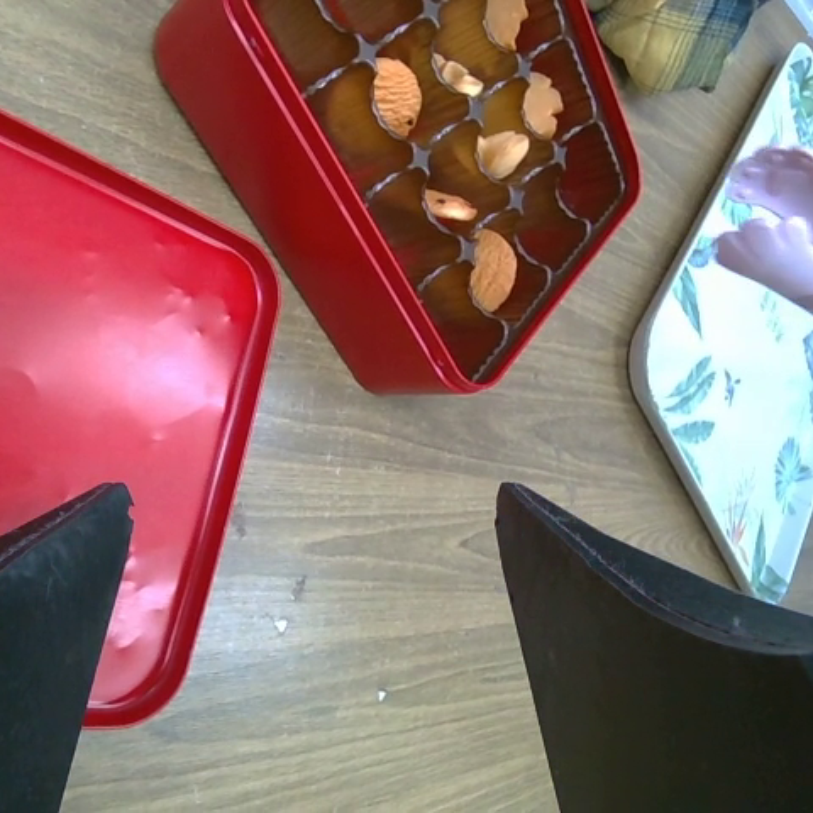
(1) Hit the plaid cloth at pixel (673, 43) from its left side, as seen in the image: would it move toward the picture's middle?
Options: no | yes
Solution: no
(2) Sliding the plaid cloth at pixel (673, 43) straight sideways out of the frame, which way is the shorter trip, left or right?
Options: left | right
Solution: right
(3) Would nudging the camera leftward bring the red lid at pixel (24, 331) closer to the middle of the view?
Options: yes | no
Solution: yes
